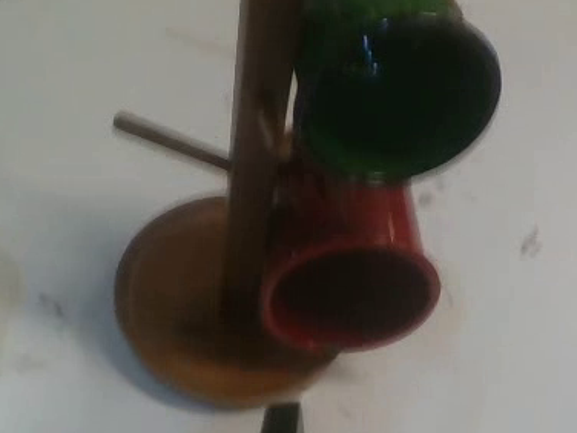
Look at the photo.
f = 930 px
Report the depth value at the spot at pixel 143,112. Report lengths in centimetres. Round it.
Roughly 68 centimetres.
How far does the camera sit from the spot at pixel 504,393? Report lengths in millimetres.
Roughly 579 millimetres.
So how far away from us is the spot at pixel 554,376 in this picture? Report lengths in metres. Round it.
Roughly 0.59 metres.
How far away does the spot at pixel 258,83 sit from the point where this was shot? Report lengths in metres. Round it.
Roughly 0.41 metres.
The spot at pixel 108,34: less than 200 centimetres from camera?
Yes.
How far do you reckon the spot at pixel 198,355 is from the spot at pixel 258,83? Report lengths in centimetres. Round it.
Roughly 21 centimetres.
